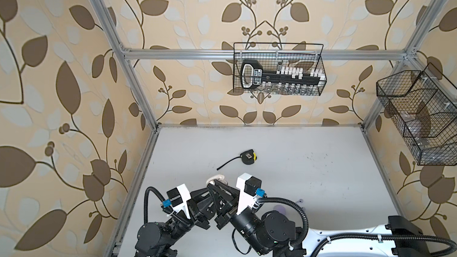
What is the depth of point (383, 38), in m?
0.898
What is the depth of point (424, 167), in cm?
86.9
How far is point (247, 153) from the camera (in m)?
1.069
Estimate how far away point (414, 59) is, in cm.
89.1
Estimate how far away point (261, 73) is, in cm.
84.3
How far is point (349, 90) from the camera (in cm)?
109.3
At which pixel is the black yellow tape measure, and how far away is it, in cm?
(249, 157), 105.1 cm
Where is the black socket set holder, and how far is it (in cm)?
(287, 80), 84.4 cm
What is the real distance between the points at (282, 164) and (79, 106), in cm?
82.2
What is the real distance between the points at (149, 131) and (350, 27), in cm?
109.8
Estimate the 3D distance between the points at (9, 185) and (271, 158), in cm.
88.5
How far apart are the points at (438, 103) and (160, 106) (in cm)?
117.8
